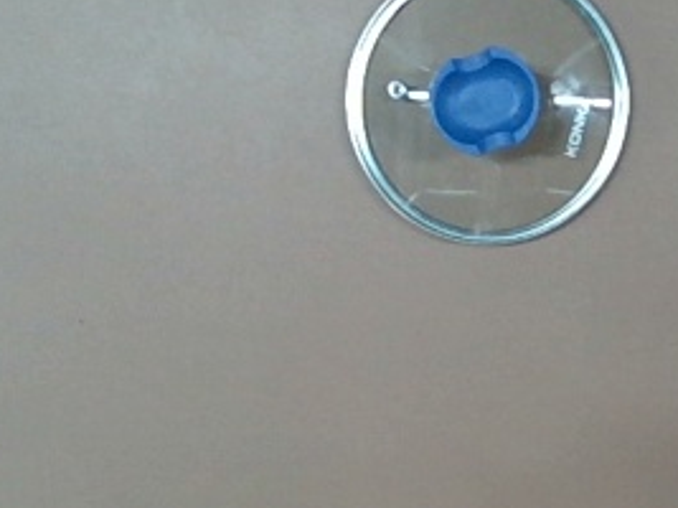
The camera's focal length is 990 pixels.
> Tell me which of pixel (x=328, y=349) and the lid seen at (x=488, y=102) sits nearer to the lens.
Comparing pixel (x=328, y=349) and the lid seen at (x=488, y=102), the smaller distance from the camera belongs to the lid seen at (x=488, y=102).
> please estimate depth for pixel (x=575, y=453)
In camera coordinates, pixel (x=575, y=453) has a depth of 62.8cm.
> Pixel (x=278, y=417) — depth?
Pixel (x=278, y=417) appears at a camera distance of 66.6cm.
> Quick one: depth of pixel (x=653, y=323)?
Measured from the camera, pixel (x=653, y=323) is 60.9cm away.
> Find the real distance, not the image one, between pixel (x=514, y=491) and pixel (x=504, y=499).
The segment joining pixel (x=514, y=491) and pixel (x=504, y=499) has a length of 0.9cm.
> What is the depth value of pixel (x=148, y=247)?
The z-distance from the camera to pixel (x=148, y=247) is 67.0cm.
